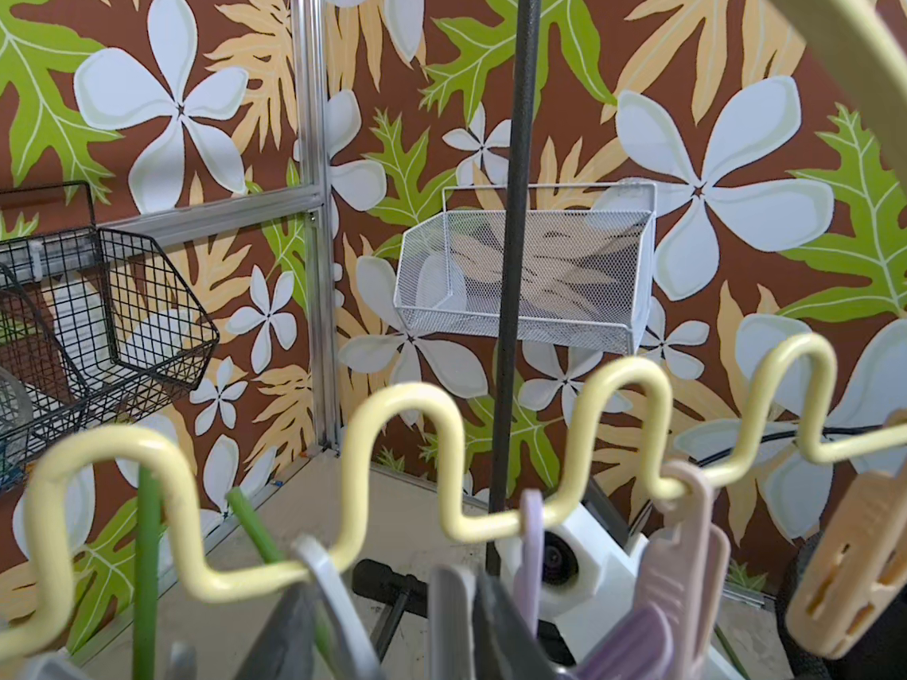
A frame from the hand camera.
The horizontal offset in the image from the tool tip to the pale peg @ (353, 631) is 0.8 cm to the left.
